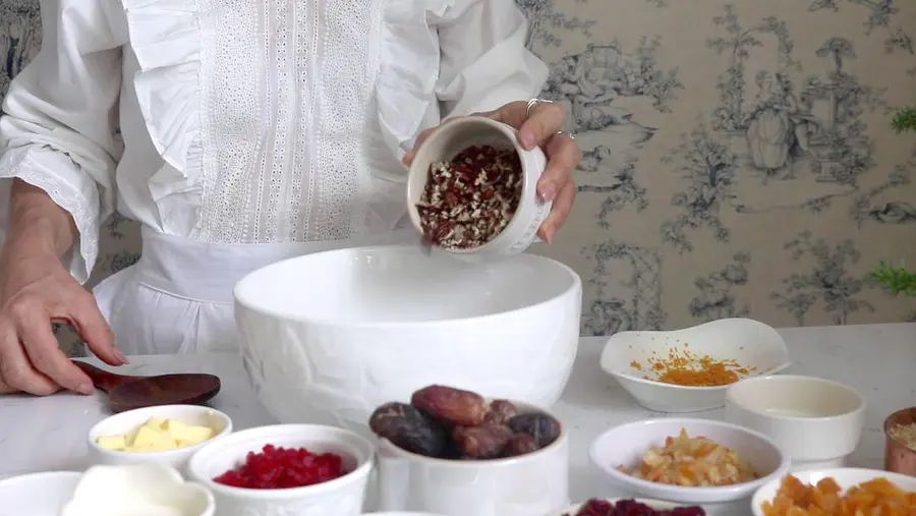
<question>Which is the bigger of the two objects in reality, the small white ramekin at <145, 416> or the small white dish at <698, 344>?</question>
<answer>Out of the small white ramekin at <145, 416> and the small white dish at <698, 344>, the one that is bigger in person is the small white dish.</answer>
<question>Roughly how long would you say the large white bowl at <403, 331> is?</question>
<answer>The estimated length of the large white bowl at <403, 331> is 227 mm.</answer>
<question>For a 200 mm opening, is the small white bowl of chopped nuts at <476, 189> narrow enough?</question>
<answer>Yes.</answer>
